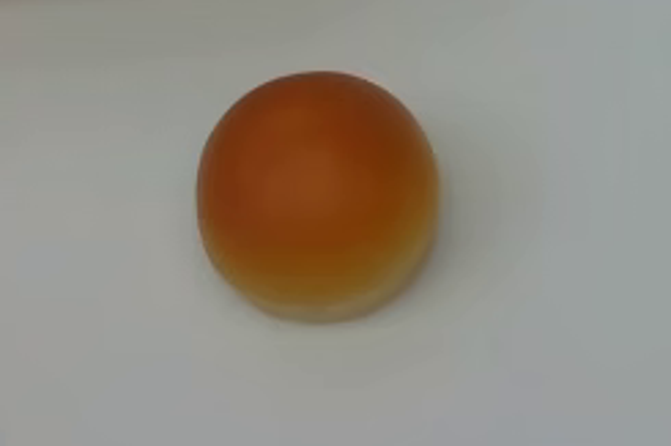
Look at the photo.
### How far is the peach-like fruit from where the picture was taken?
About 41.6 centimetres.

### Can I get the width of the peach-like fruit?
About 6.3 centimetres.

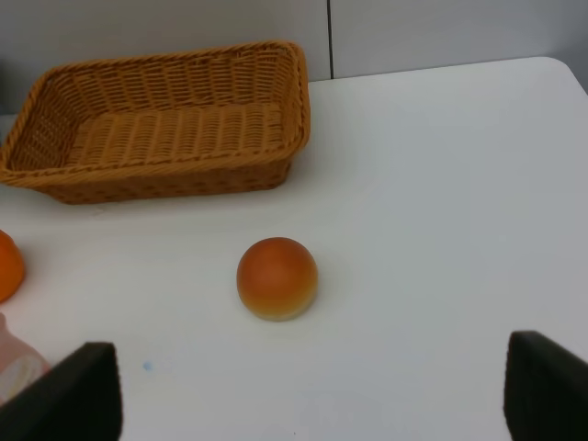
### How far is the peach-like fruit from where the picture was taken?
About 41.6 centimetres.

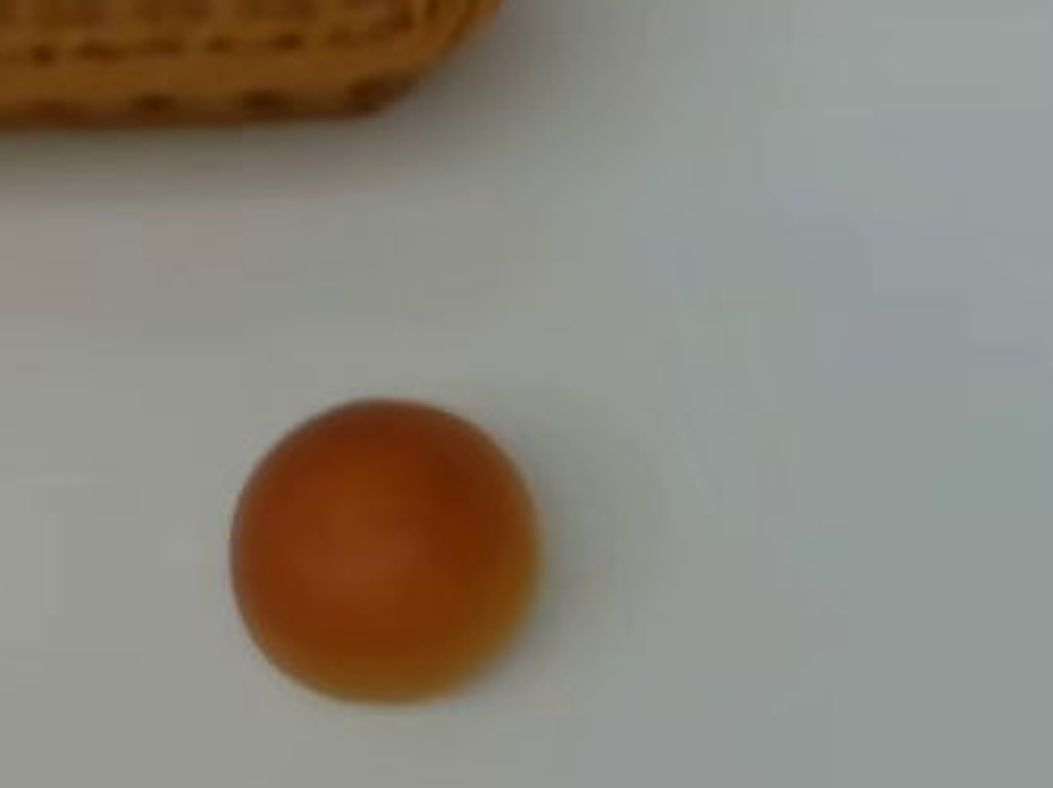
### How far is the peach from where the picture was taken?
About 38.0 centimetres.

